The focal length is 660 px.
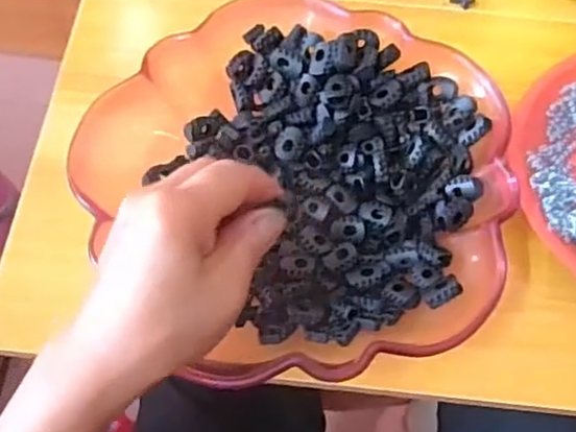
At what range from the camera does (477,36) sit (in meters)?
0.515

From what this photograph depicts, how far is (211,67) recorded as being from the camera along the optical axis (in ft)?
1.438

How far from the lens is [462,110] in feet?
1.361

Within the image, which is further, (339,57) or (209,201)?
(339,57)

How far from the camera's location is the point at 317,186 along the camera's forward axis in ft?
1.361

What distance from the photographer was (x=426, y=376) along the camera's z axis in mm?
393

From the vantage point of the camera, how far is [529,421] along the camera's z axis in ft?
1.308

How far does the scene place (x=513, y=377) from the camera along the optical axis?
392 mm

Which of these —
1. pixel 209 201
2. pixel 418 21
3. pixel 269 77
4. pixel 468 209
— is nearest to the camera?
pixel 209 201

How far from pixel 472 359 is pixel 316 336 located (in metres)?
0.104

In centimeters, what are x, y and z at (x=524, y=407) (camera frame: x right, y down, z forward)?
(14.4, 11.6, 38.7)

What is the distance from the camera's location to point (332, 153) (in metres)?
0.415

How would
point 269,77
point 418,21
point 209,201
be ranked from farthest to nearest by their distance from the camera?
point 418,21
point 269,77
point 209,201

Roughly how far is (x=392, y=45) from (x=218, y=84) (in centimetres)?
11.5

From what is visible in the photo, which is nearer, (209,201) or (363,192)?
(209,201)

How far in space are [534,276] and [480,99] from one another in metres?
0.117

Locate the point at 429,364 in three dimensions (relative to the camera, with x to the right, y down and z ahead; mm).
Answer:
(87, 91, 395)

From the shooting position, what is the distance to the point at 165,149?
0.431 m

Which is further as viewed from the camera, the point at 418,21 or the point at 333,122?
the point at 418,21

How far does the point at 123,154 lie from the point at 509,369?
0.270 m

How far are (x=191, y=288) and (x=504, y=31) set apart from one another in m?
0.358

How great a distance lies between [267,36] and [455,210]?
17.0 centimetres

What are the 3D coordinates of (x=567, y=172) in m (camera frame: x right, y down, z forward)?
(0.186, -0.028, 0.434)
